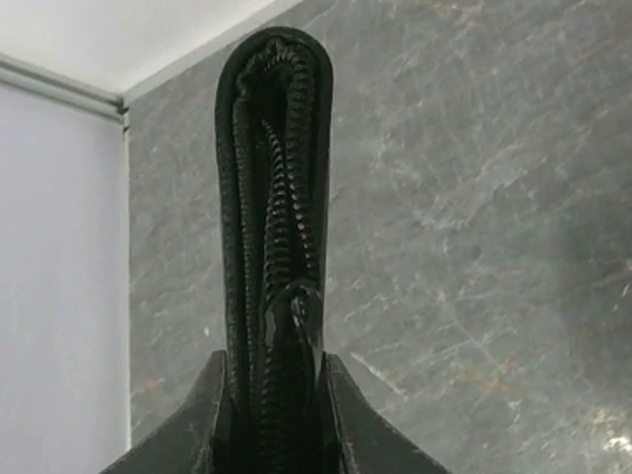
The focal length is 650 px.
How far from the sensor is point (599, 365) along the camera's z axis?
44.5cm

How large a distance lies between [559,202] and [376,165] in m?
0.171

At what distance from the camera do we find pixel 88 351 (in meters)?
0.834

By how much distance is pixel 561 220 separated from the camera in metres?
0.479

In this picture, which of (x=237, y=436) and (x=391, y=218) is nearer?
(x=237, y=436)

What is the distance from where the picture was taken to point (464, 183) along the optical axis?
53.5 cm

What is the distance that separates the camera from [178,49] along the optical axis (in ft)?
2.678

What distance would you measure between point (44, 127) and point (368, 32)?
18.62 inches

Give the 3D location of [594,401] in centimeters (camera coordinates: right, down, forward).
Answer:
(19.0, 11.3, 44.3)

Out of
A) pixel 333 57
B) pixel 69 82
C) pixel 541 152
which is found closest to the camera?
pixel 541 152

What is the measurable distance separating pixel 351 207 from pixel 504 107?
160mm

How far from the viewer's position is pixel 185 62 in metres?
0.816

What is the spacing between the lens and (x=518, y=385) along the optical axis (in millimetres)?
479

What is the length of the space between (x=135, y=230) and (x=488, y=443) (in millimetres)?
526

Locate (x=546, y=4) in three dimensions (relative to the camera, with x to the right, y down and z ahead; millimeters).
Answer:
(176, -178, 514)

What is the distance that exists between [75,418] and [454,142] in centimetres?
57.9

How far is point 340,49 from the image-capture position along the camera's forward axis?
25.46 inches

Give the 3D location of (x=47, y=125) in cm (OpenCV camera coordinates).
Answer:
(-35.9, -14.9, 86.3)

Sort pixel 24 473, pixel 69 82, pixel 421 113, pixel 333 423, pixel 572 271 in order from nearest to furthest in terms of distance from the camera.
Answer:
pixel 333 423, pixel 572 271, pixel 421 113, pixel 24 473, pixel 69 82

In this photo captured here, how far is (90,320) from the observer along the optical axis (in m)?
0.847

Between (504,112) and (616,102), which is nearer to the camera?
(616,102)

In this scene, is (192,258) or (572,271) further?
(192,258)

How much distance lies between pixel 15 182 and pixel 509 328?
2.066 ft
